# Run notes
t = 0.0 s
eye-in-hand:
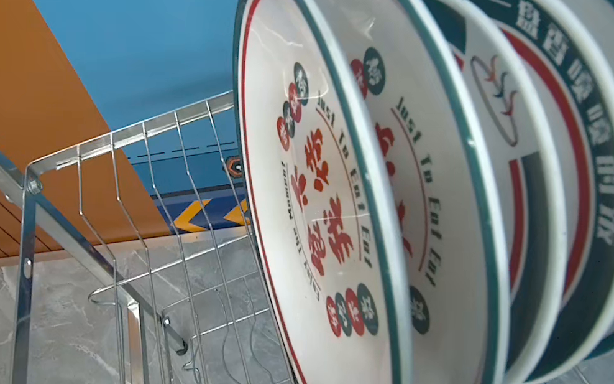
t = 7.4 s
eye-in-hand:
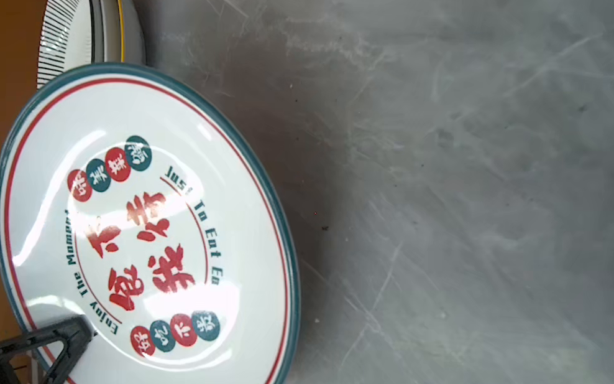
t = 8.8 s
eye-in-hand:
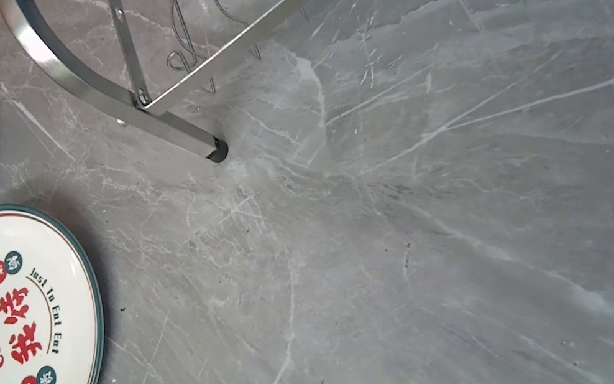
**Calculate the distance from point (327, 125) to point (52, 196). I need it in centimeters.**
27.1 cm

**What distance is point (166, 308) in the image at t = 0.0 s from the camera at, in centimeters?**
55.8 cm

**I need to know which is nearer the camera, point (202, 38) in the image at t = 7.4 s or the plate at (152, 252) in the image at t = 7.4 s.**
the plate at (152, 252) in the image at t = 7.4 s

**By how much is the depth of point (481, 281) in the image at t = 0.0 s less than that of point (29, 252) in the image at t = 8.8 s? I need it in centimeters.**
22.5 cm

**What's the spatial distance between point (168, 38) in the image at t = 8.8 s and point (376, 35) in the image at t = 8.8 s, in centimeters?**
18.2 cm

